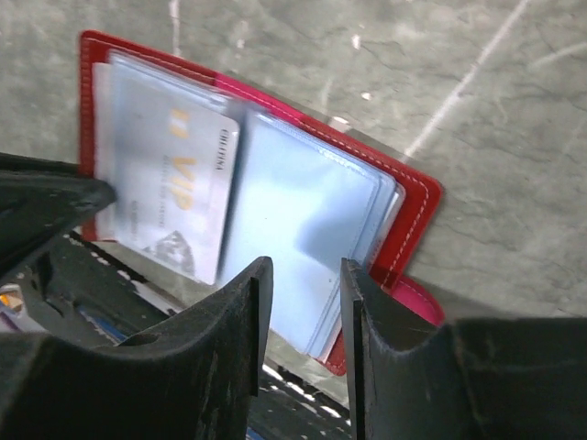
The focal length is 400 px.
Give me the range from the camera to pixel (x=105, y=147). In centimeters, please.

18.7 centimeters

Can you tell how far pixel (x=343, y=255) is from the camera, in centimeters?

15.4 centimeters

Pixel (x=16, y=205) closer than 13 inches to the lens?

Yes

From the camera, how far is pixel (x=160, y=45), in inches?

7.1 inches

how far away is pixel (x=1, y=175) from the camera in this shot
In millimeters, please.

173 millimeters

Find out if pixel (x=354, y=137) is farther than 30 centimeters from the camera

No

